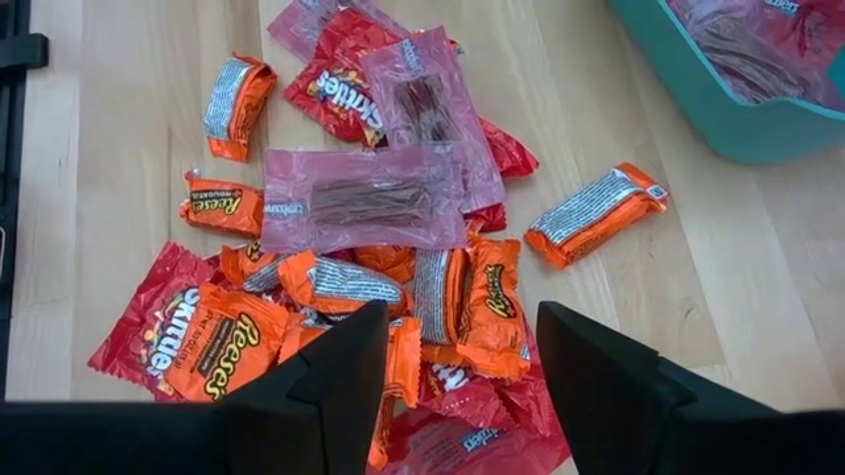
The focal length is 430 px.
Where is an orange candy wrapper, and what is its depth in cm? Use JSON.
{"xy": [623, 197], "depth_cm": 22.5}
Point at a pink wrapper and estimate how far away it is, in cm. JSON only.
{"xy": [347, 198], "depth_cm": 23.4}
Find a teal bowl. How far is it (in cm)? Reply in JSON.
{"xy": [761, 133], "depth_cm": 20.1}
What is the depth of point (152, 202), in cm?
28.1
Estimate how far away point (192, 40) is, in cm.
30.6
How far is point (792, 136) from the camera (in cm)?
19.3
